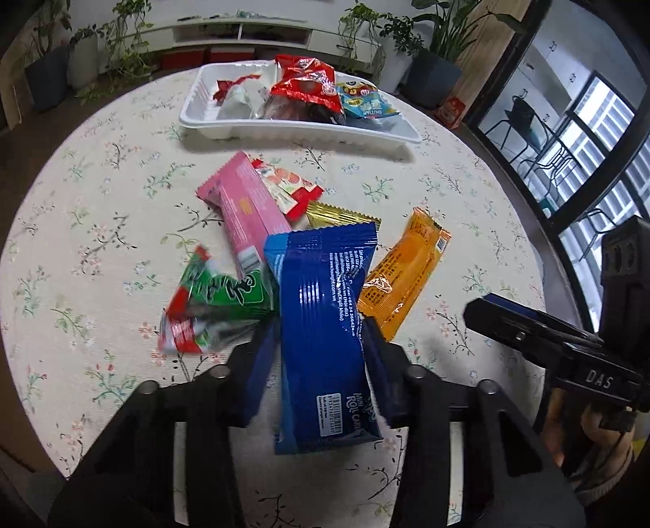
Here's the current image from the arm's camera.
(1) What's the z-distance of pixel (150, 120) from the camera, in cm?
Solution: 24.0
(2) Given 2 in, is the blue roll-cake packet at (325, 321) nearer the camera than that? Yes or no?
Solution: No.
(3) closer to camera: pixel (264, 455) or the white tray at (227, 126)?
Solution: pixel (264, 455)
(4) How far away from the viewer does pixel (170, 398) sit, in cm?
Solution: 6.8
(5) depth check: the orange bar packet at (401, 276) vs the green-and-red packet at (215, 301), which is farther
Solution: orange bar packet
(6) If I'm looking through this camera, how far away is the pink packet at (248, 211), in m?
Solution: 0.175
